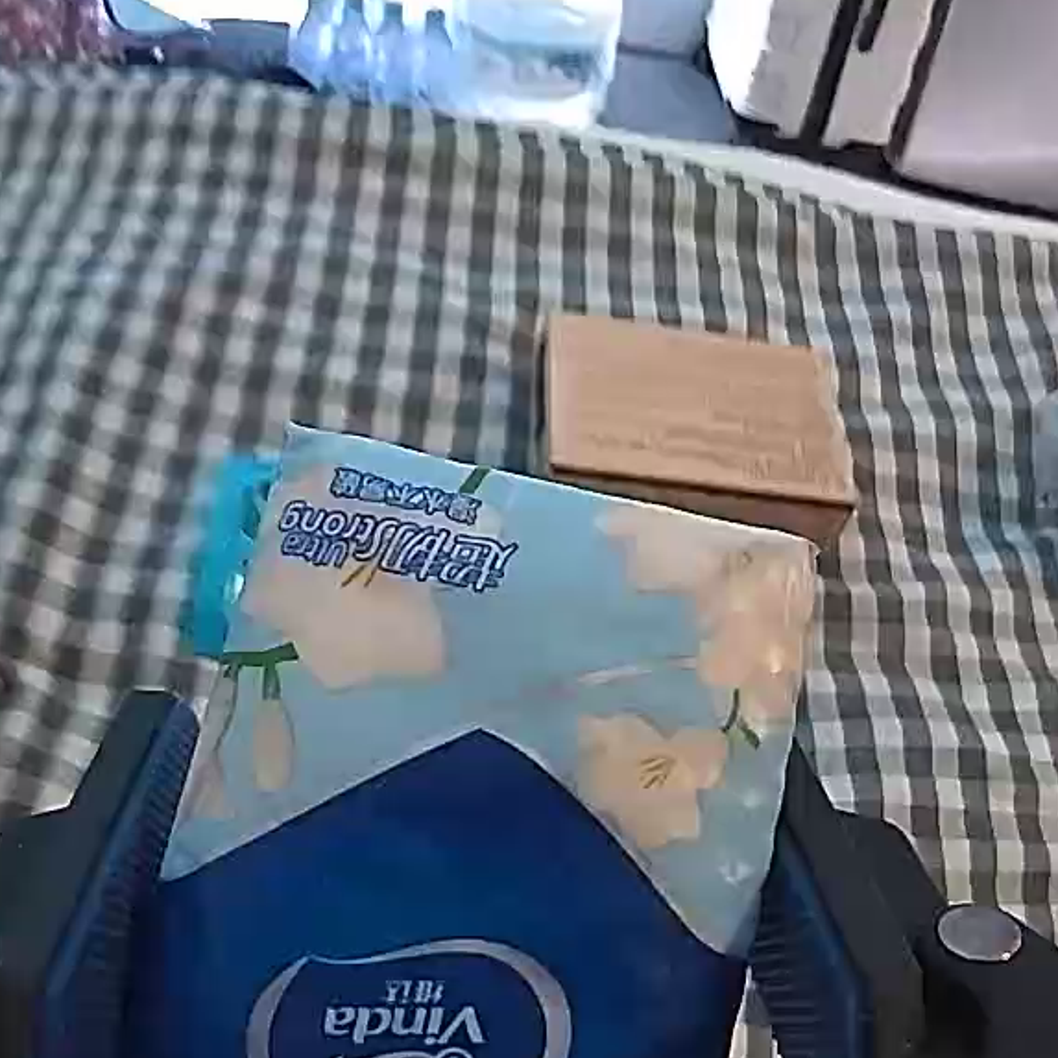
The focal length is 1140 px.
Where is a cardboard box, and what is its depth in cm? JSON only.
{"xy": [721, 425], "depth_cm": 36.8}
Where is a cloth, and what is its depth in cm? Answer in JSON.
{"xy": [104, 285], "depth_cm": 40.6}
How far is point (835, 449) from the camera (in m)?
0.367
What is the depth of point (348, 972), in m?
0.084
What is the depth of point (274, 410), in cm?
38.9
